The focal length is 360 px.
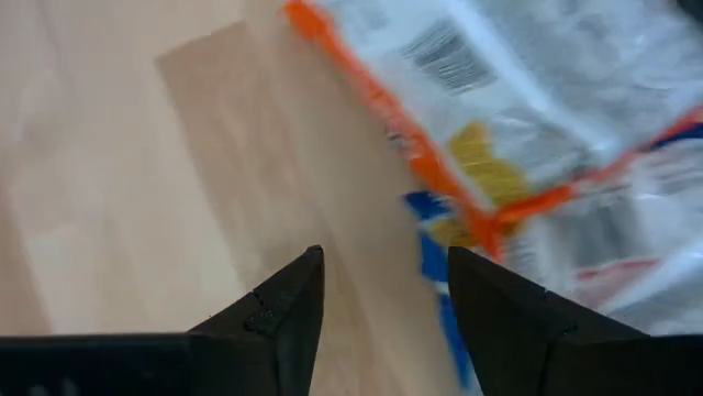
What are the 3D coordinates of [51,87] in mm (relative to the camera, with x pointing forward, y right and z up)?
(169, -146, 55)

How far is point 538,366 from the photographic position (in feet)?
0.205

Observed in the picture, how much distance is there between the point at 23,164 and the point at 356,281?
16.8cm

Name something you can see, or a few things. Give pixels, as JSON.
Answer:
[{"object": "orange-edged packet", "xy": [516, 99]}]

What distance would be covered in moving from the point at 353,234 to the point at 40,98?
6.44 inches

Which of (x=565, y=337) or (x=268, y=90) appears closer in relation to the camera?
(x=565, y=337)

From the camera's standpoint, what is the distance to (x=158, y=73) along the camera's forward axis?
164 millimetres

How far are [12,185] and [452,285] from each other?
0.204 m

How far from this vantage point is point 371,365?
0.529 feet

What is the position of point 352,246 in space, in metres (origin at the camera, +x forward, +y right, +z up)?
(0.165, -0.001, -0.021)

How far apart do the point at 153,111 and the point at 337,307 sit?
12.6 centimetres

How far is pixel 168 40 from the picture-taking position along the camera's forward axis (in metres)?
0.164

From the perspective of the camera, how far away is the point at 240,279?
0.165 m

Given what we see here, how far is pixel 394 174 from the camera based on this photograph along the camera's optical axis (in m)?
0.167

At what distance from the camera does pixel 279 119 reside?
6.55 inches

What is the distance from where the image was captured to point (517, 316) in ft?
0.224

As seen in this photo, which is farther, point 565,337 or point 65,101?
point 65,101
